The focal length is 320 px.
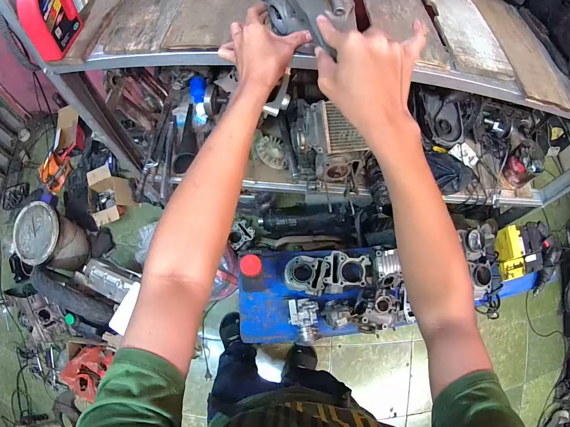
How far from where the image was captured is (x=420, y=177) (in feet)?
0.94

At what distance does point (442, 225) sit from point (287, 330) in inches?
27.56

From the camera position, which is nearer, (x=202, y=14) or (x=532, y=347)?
(x=202, y=14)

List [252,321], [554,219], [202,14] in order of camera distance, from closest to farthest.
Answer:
1. [202,14]
2. [252,321]
3. [554,219]

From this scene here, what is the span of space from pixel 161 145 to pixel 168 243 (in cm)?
79.7

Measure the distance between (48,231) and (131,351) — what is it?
1.24 meters

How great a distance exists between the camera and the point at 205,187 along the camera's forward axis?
34.0cm

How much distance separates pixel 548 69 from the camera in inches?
19.82

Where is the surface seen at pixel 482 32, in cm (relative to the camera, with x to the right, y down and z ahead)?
(44.9, -38.8, 51.2)

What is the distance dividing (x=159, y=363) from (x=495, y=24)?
0.91 meters

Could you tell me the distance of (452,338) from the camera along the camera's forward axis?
28.5 centimetres

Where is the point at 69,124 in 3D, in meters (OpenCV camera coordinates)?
(-1.226, -0.477, 1.435)

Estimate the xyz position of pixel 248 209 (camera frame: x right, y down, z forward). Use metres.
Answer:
(-0.168, -0.018, 1.441)

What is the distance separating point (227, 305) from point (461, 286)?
4.019 ft

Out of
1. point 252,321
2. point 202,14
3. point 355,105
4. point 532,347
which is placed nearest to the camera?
point 355,105

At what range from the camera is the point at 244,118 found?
36.1 centimetres

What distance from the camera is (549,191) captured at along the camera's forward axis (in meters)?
1.01

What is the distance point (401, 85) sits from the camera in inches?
10.64

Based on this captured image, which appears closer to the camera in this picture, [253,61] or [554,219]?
[253,61]

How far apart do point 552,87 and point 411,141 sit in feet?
1.86

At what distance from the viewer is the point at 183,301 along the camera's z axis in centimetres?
29.6

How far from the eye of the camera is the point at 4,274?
1220 mm
